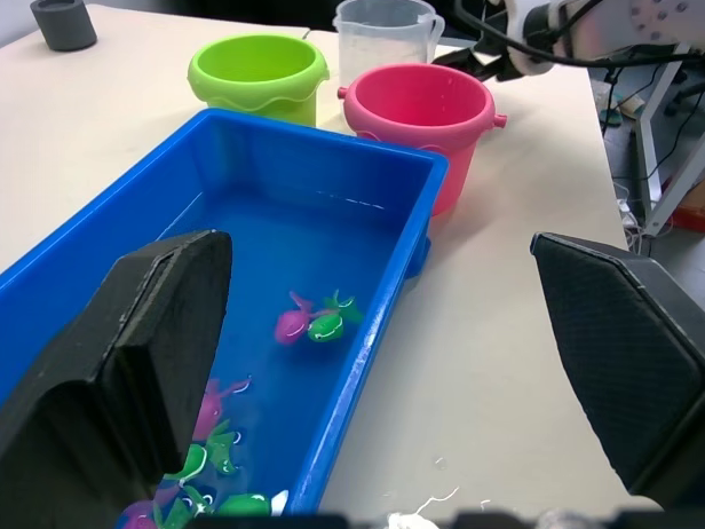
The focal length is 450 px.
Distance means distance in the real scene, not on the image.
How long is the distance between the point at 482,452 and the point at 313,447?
126 mm

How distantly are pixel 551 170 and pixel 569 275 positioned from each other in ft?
1.32

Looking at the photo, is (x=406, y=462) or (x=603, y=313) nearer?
(x=603, y=313)

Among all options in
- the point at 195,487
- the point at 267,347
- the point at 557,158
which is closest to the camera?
the point at 195,487

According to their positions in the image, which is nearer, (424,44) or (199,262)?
(199,262)

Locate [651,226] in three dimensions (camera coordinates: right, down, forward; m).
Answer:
(0.916, -0.117, 1.345)

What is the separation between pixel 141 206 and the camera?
30.0 centimetres

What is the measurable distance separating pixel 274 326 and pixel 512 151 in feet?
1.06

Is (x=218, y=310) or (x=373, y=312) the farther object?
(x=373, y=312)

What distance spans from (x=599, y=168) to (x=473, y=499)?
1.169 feet

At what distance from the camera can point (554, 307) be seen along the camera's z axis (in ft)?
0.30

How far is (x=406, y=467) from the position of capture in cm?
24.6

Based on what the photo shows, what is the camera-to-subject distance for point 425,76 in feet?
1.27

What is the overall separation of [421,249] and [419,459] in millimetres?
136

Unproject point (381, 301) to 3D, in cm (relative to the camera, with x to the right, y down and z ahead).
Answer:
(1.5, 1.9, 22.8)

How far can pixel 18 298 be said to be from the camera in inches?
9.16

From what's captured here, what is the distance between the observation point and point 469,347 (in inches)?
11.90

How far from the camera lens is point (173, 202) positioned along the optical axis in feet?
1.08

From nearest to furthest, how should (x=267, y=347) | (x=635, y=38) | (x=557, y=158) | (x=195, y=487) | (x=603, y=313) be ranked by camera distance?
(x=603, y=313) → (x=195, y=487) → (x=267, y=347) → (x=635, y=38) → (x=557, y=158)

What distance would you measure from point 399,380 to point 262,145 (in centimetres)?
20.6

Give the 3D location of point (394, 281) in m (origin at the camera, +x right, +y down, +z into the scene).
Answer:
(0.022, 0.009, 0.236)

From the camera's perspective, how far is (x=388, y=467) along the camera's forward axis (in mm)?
245

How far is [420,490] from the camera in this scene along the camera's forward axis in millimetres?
238
